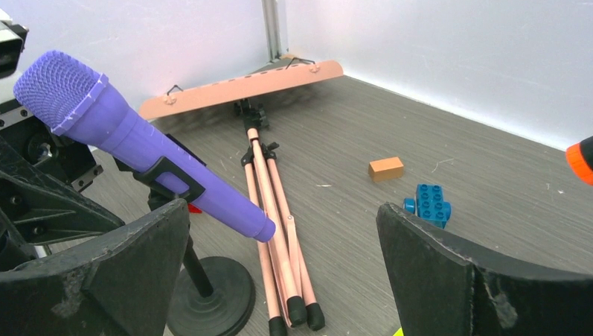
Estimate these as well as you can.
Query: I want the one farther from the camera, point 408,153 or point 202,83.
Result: Point 202,83
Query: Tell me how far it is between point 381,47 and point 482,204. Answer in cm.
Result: 42.5 cm
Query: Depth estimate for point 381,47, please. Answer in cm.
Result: 73.9 cm
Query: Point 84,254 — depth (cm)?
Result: 8.3 cm
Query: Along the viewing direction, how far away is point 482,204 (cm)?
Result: 48.3 cm
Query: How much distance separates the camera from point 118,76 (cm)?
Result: 70.9 cm
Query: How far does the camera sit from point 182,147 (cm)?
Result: 27.0 cm
